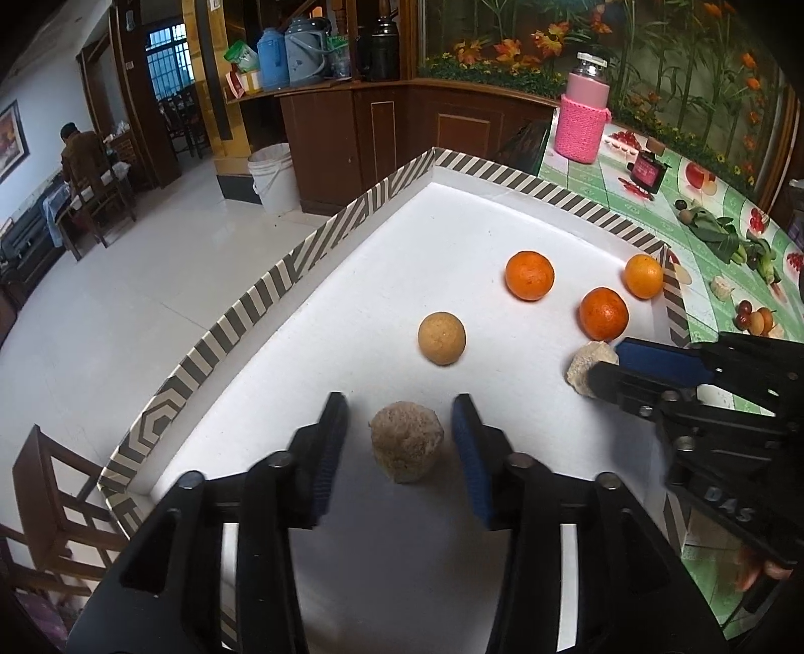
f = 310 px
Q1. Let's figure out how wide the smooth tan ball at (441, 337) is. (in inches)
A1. The smooth tan ball at (441, 337): about 0.9 in.

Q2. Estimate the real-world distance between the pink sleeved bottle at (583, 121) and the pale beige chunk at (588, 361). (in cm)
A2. Straight line: 42.0 cm.

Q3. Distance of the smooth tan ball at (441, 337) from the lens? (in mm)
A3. 139 mm, roughly.

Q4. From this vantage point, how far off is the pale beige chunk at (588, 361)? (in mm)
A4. Its depth is about 130 mm.

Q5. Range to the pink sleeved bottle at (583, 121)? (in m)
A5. Looks like 0.322 m.

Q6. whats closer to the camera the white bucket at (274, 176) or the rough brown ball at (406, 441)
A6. The rough brown ball, by the look of it.

